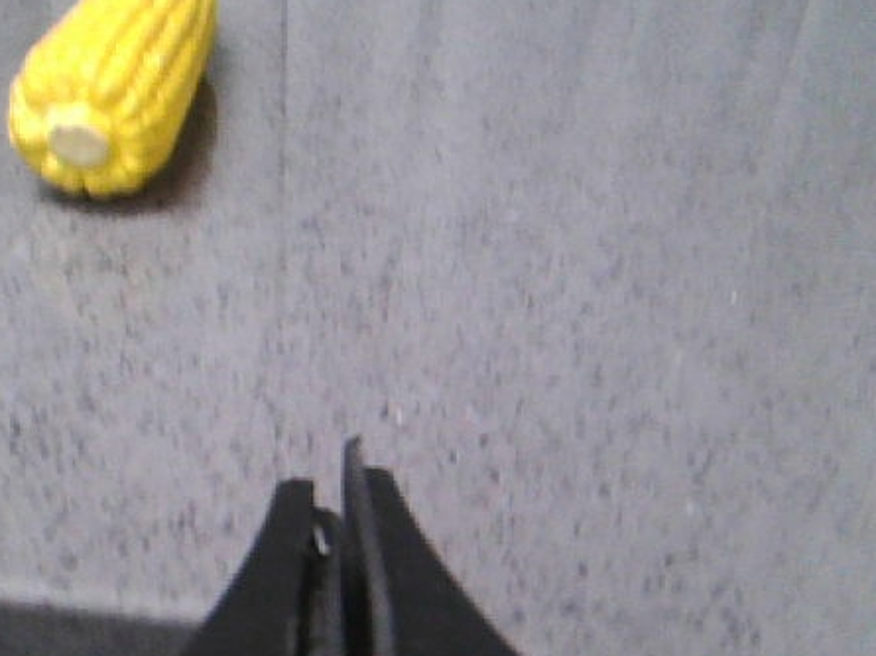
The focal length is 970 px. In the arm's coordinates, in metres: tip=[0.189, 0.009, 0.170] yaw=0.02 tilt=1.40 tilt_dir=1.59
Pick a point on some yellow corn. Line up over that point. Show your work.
Yellow corn: pixel (103, 89)
Spot straight below the gripper: below the image
Gap right in the image: about -0.066 m
Gap up in the image: about 0.187 m
Image right, in the arm's axes = (cos(yaw), sin(yaw)) = (cos(0.02), sin(0.02)) = (1.000, 0.020)
Image up, in the arm's axes = (-sin(yaw), cos(yaw)) = (-0.020, 1.000)
Move = gap right * image right + gap up * image up = -0.066 * (1.000, 0.020) + 0.187 * (-0.020, 1.000) = (-0.070, 0.186) m
Goal = tip + move = (0.189, 0.009) + (-0.070, 0.186) = (0.119, 0.195) m
Distance to move = sqrt((-0.070)^2 + 0.186^2) = 0.199 m
Lined up to begin with (within 0.02 m)? 0.199 >= 0.02, so no
